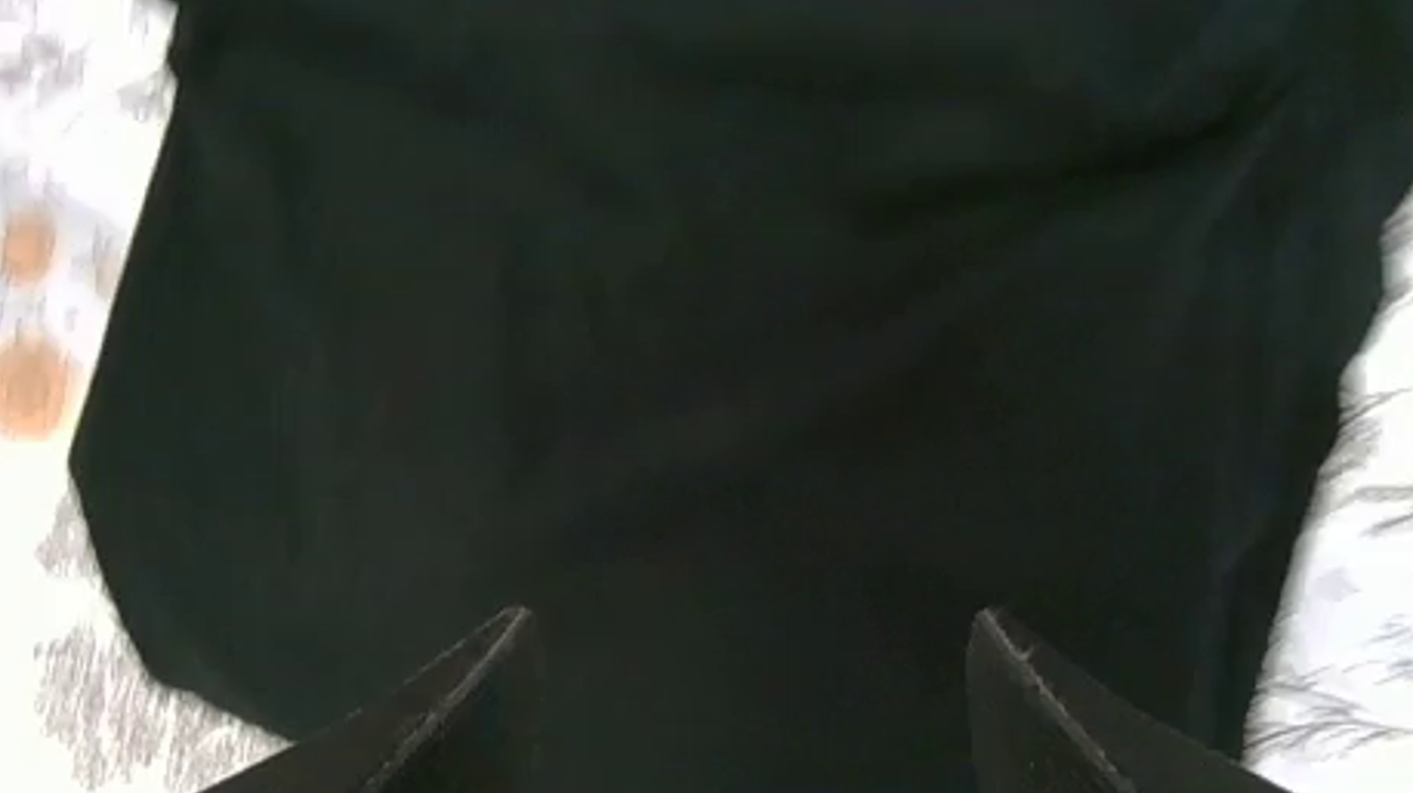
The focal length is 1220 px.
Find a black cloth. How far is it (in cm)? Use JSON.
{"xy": [772, 202], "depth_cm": 24.5}
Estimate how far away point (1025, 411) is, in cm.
23.5
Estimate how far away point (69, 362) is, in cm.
32.5
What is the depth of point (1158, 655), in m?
0.227
